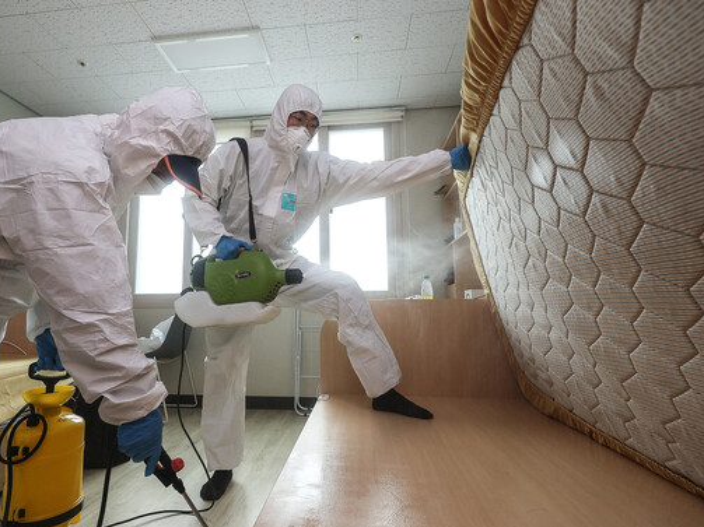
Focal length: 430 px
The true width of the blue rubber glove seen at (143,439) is 0.11 m.
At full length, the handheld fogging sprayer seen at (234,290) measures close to 0.45 m.
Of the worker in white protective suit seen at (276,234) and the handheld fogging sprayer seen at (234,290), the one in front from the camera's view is the handheld fogging sprayer.
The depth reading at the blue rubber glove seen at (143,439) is 1.13 m.
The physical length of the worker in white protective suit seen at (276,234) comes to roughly 1.80 m.
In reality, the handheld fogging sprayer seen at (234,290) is 0.22 m wide.
